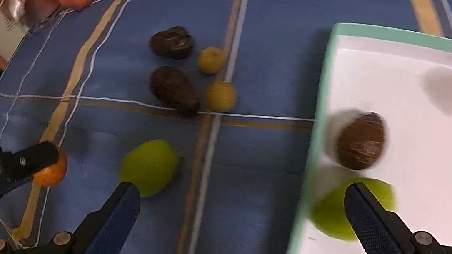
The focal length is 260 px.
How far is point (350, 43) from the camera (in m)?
0.202
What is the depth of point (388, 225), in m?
0.071
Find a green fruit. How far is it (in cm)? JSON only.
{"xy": [150, 165], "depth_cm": 17.6}
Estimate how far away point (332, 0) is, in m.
0.242
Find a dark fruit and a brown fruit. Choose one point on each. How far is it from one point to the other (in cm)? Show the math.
Dark fruit: pixel (175, 43), depth ≈ 23.7 cm
Brown fruit: pixel (360, 143), depth ≈ 14.5 cm
Difference in the image plane ≈ 16.2 cm
Depth difference = 23.7 − 14.5 = 9.2 cm
Total distance = √(difference in the image plane² + depth difference²) = √(16.2² + 9.2²) = 18.6 cm
